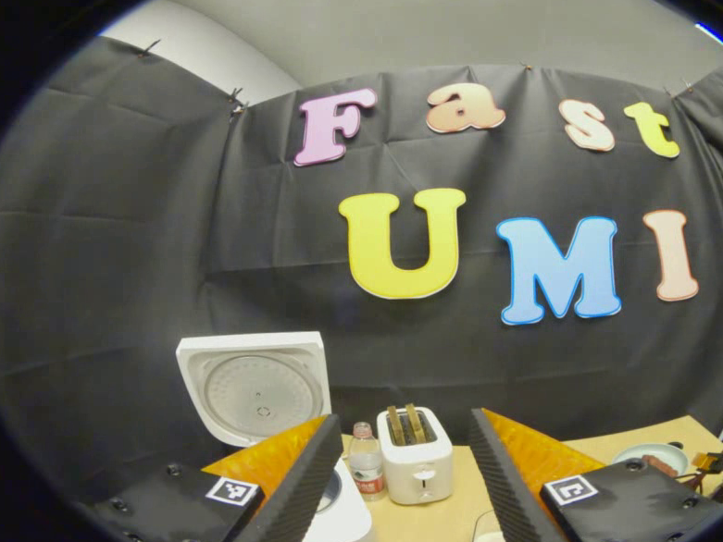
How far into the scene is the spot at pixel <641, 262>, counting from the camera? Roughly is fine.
~57 cm.

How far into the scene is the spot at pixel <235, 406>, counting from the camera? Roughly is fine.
~46 cm.

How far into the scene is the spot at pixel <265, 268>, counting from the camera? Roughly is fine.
~95 cm.

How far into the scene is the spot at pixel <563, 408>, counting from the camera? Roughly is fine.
~62 cm.

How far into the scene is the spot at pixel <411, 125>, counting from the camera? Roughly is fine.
~86 cm.

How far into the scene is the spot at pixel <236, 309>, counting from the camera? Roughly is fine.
~97 cm.

